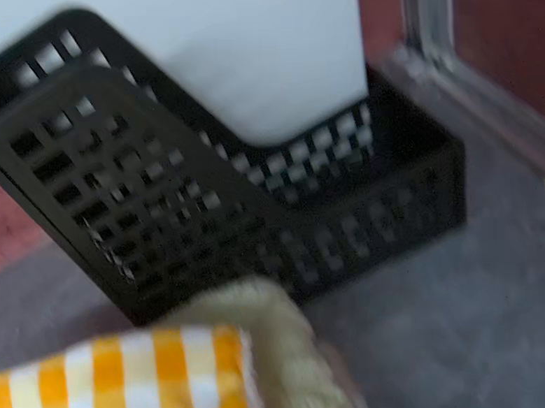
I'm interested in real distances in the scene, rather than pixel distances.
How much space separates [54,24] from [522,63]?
0.43 meters

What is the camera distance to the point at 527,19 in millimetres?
499

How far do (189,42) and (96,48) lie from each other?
0.06 m

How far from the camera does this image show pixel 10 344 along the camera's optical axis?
0.47m

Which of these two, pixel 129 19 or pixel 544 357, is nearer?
pixel 129 19

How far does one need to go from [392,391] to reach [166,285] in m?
0.17

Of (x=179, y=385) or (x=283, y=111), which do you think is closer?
(x=179, y=385)

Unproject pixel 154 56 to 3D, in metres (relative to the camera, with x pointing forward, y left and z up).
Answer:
(0.317, 0.080, 0.094)

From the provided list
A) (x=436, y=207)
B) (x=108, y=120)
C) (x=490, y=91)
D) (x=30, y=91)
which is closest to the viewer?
(x=30, y=91)

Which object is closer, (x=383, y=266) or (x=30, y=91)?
(x=30, y=91)

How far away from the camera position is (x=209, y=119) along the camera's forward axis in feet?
1.22

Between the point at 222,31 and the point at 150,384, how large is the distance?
0.22 metres

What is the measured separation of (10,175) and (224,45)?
0.17 metres

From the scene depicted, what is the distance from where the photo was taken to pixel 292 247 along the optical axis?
373 millimetres

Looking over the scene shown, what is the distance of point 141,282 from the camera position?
33.2cm

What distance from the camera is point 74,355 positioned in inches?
10.71

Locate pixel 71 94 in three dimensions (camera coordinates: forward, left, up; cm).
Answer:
(22.3, 10.0, 5.3)

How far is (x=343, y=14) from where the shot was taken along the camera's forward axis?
0.35 m

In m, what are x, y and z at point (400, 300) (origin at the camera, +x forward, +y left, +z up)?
(0.410, -0.090, -0.070)

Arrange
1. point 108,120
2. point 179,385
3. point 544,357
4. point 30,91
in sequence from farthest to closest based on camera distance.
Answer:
point 544,357 > point 179,385 > point 108,120 > point 30,91

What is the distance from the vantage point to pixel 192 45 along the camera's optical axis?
0.32 metres

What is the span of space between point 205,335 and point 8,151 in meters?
0.15

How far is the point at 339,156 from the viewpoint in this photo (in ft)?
1.50
